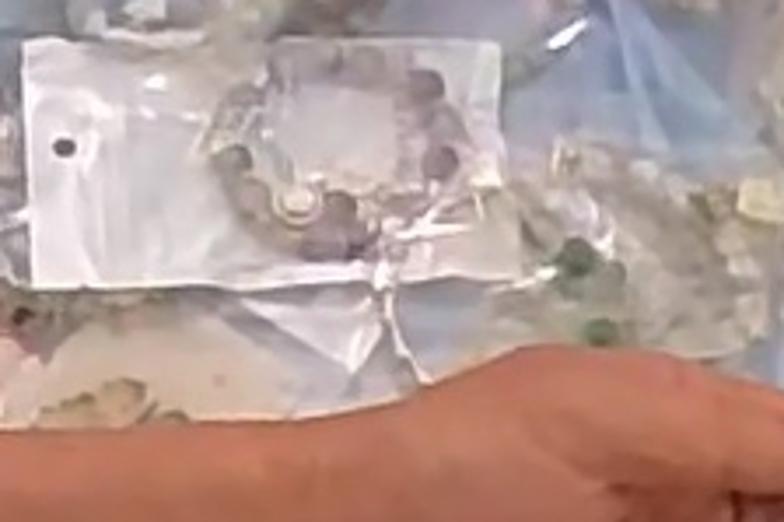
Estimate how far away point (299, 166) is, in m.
0.497
